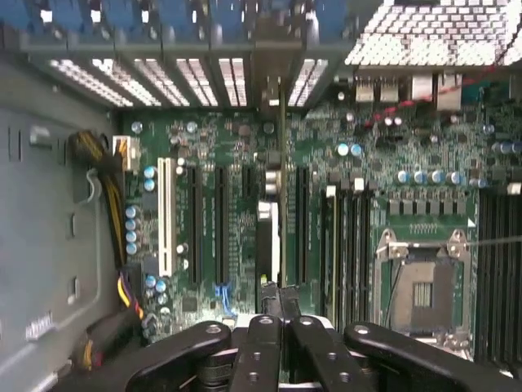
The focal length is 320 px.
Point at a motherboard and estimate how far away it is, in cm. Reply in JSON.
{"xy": [241, 181], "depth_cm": 24.6}
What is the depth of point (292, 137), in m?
0.247
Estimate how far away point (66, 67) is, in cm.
15.4
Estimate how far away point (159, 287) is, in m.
0.243
